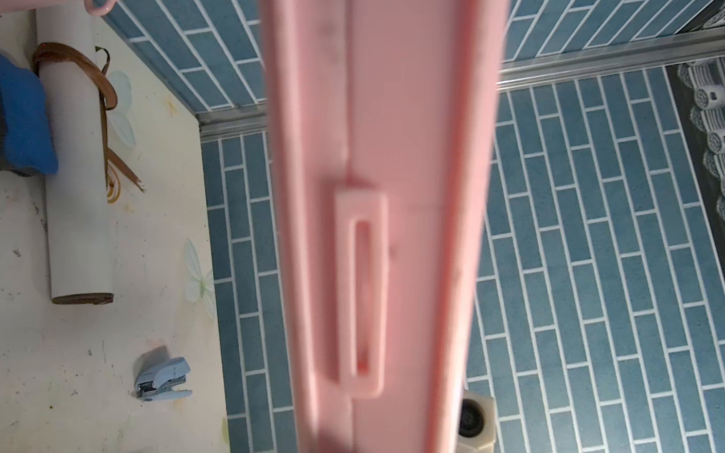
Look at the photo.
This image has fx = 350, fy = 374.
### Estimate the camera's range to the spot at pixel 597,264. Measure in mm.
Its depth is about 591 mm.

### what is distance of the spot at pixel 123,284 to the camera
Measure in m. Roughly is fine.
The camera is 0.35 m from the spot at pixel 123,284.

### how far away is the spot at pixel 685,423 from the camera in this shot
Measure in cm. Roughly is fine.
I'd say 53 cm.

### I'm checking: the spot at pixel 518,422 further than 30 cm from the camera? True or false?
true

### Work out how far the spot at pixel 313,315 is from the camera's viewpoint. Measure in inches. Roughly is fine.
About 2 in.

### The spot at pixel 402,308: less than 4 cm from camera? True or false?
false

